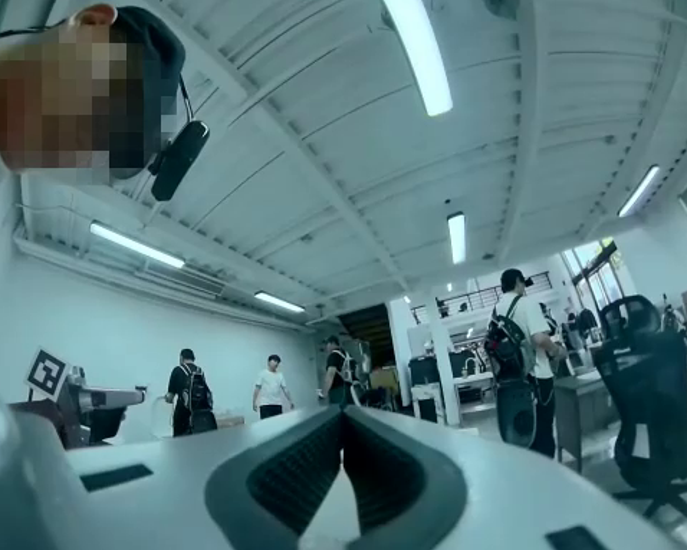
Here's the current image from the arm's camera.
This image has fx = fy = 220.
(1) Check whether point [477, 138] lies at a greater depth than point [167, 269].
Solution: nope
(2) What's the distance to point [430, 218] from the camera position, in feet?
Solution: It's 9.1 feet away.
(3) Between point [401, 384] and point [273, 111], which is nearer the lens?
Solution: Point [273, 111] is nearer.
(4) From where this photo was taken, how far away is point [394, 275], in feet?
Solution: Maybe 12.5 feet.
